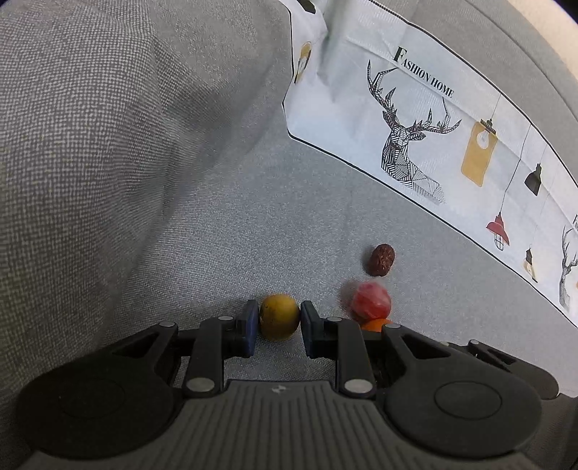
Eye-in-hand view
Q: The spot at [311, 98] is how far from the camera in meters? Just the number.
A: 0.360
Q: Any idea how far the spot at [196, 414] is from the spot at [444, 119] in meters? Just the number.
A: 0.502
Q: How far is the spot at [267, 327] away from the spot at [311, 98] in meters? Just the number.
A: 0.346
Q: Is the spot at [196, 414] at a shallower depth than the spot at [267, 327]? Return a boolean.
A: True
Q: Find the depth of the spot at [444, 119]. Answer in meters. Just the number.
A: 0.365
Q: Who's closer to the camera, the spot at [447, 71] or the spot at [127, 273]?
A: spot at [127, 273]
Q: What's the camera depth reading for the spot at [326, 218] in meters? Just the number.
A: 0.253
